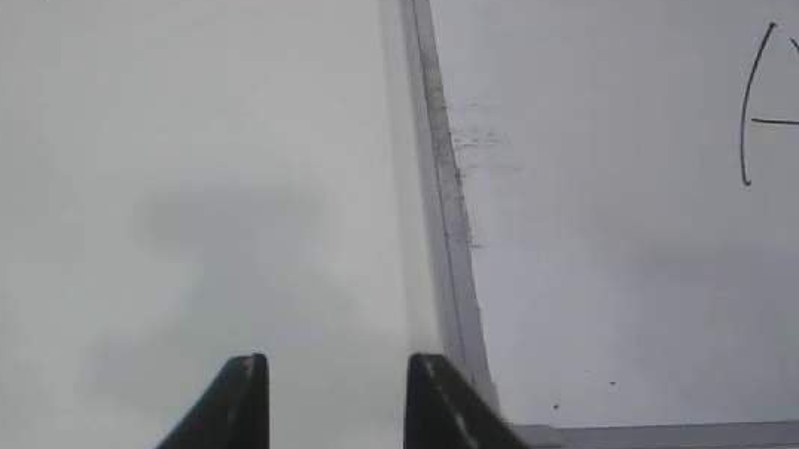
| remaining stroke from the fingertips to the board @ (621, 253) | 22.3 cm |
